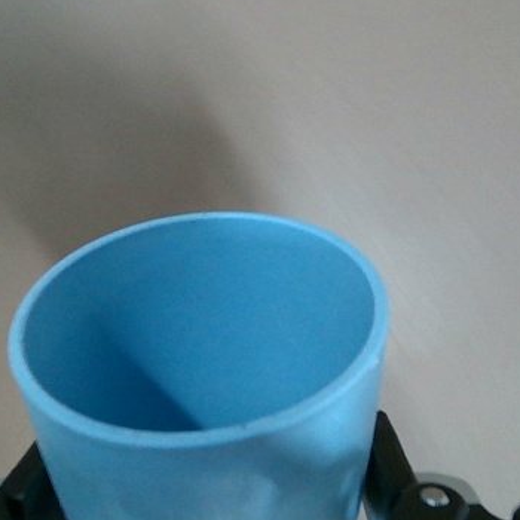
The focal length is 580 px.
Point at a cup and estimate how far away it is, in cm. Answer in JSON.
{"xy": [198, 354], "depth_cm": 16.7}
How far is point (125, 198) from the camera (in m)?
0.266
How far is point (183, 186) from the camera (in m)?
0.266
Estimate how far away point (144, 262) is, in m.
0.151
